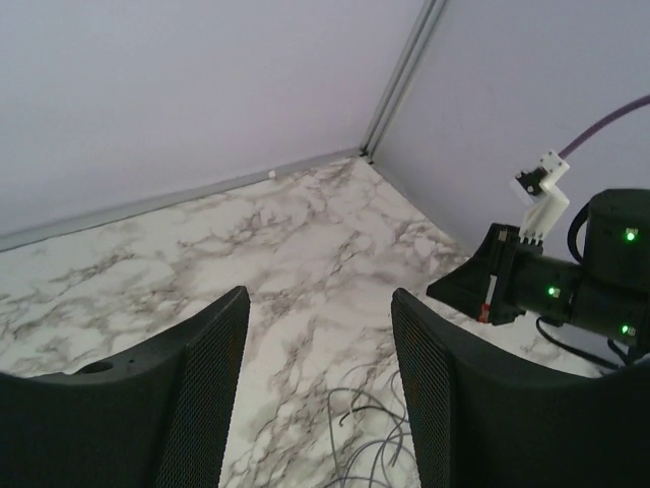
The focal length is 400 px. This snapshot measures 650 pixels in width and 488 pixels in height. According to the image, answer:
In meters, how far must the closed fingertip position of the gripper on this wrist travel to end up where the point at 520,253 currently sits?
0.304

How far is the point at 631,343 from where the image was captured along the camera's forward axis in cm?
31.7

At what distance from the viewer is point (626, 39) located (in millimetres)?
564

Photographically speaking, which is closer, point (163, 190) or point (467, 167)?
point (163, 190)

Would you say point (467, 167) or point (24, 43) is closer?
point (24, 43)

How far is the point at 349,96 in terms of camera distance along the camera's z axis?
2.614 feet

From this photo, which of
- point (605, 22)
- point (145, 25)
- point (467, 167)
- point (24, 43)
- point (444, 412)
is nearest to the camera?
point (444, 412)

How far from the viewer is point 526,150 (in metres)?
0.712

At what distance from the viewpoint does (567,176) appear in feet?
2.223

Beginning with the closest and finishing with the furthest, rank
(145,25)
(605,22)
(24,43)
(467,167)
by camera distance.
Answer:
(24,43) < (145,25) < (605,22) < (467,167)

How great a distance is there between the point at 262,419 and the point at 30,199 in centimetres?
40.3

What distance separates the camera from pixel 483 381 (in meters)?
0.065

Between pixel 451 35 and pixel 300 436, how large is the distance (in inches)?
28.64

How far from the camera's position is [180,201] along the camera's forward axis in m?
0.636

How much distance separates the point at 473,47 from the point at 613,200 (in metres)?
0.526

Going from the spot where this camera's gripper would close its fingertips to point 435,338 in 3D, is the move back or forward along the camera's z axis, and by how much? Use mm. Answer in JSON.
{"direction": "back", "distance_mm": 55}

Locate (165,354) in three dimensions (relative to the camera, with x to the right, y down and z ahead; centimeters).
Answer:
(-3.4, 2.3, 8.3)

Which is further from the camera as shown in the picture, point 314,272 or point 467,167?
point 467,167

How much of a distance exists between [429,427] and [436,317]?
2.9 cm

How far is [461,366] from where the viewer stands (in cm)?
7.7

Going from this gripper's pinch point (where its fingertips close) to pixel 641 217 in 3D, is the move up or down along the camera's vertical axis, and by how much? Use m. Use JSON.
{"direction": "up", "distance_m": 0.038}

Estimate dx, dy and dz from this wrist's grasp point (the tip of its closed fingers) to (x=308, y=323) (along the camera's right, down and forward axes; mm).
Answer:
(-16, 91, 402)

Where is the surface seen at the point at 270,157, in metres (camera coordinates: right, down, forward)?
(-0.104, -0.170, 0.766)

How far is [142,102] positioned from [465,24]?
1.881 feet

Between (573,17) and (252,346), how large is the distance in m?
0.674

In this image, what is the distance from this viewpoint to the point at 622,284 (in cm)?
30.6

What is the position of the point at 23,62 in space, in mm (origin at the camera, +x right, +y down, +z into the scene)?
(-307, -186, 401)
